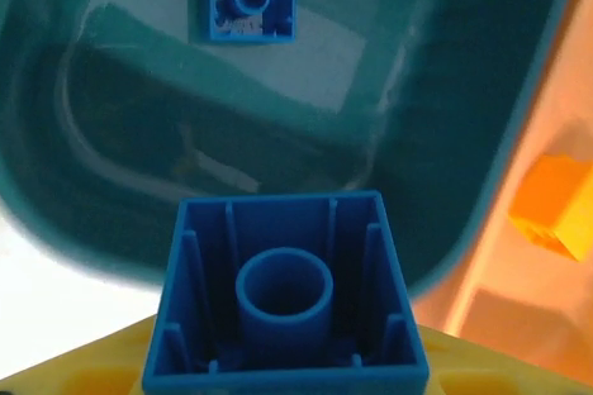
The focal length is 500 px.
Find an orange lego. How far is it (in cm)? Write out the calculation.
Pixel: (565, 206)
Opposite edges: (540, 246), (591, 161)
Apparent span = √((591 − 540)² + (246 − 161)²) = 99 px
Physical span ≈ 5.0 cm
Distance = focal length × physical span ÷ apparent span = 500 × 5.0 ÷ 99 = 25.3 cm
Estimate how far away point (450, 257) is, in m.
0.174
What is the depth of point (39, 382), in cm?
6.6
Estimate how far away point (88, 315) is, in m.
0.199
